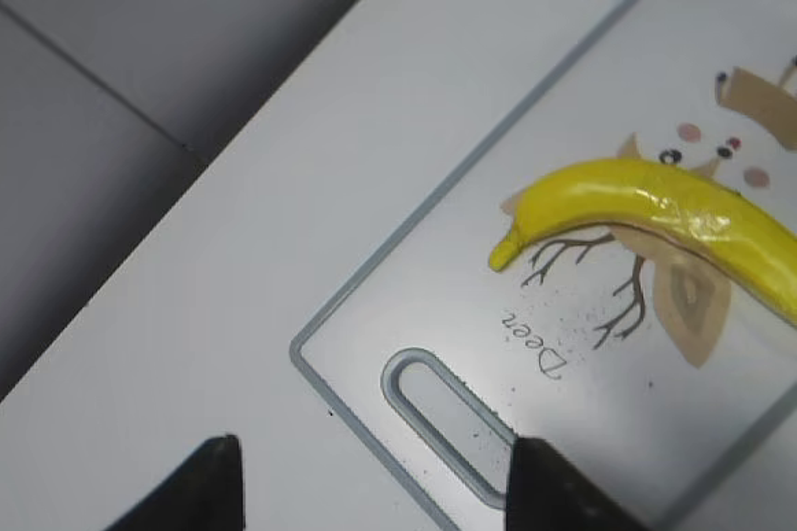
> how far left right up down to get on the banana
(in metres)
0.147 m to the right and 0.005 m up should do it.
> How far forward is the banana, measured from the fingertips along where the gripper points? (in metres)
Approx. 0.237 m.
